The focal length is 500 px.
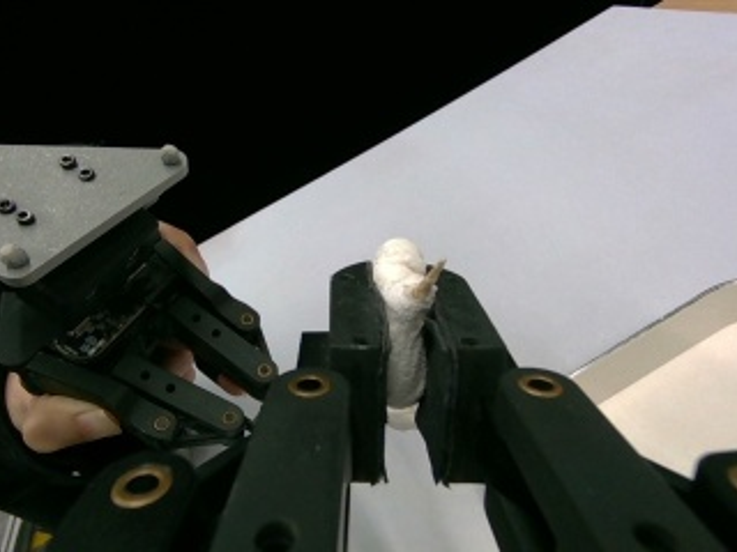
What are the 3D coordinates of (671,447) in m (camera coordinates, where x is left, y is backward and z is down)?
(-0.111, -0.187, 0.063)

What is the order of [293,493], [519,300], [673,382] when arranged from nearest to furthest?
[293,493]
[673,382]
[519,300]

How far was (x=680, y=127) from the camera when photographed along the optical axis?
0.326 metres

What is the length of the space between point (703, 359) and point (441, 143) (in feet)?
0.933

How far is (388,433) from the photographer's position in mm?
241

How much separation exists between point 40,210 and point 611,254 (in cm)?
25.9

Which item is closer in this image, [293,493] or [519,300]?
[293,493]

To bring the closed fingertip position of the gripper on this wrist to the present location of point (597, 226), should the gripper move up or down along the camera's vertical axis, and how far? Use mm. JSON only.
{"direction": "up", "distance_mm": 35}

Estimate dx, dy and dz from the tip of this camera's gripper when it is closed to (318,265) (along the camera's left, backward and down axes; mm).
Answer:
(41, -259, -14)

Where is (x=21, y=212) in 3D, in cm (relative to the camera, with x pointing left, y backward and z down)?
(9.4, -13.1, -1.7)

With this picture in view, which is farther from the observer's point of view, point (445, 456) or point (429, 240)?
point (429, 240)

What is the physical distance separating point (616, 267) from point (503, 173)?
12.9 cm

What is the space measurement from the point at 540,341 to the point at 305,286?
0.172 m

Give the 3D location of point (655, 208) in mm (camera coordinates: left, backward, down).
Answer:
(-159, -283, -38)

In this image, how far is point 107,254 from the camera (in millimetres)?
165

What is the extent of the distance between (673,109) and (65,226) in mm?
369

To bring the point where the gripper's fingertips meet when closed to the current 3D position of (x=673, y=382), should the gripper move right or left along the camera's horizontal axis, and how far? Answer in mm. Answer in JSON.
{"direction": "right", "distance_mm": 118}

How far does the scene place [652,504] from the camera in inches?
1.95

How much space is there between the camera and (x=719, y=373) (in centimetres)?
20.1

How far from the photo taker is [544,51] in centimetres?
49.3

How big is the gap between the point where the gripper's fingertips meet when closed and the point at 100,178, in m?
0.096

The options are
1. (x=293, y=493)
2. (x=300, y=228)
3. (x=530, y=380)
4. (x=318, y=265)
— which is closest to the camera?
(x=293, y=493)

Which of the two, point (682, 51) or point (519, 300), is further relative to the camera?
point (682, 51)

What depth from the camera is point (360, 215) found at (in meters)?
0.402

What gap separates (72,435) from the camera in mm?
177

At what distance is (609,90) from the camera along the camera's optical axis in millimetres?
393

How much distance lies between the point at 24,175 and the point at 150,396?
0.080 meters
